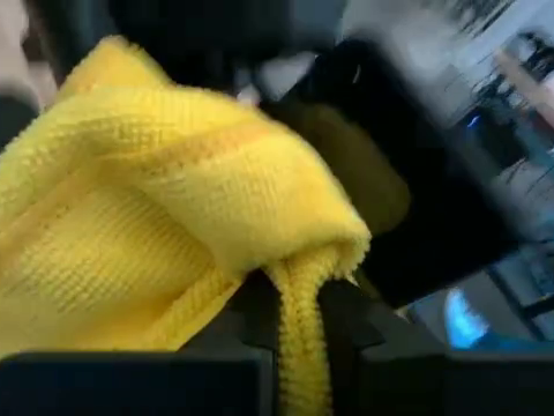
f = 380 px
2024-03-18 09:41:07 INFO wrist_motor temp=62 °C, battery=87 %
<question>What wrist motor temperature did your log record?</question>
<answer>The log recorded a wrist motor temperature of 62 °C.</answer>
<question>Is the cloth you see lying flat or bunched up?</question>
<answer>Bunched up and folded.</answer>
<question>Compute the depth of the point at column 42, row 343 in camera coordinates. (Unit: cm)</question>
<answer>Estimated at 9.0cm.</answer>
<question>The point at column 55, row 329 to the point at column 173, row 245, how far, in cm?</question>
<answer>Best guess: 3.5cm.</answer>
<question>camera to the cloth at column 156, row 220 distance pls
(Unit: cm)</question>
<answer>The depth is 8.8cm.</answer>
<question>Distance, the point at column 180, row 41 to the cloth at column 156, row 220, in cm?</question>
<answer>That's roughly 7.6cm.</answer>
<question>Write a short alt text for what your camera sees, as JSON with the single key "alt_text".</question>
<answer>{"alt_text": "Close-up of a textured yellow cloth by a dark gripper, with a blurred black object and a cluttered background behind it."}</answer>
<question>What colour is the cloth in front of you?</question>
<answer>The cloth is yellow.</answer>
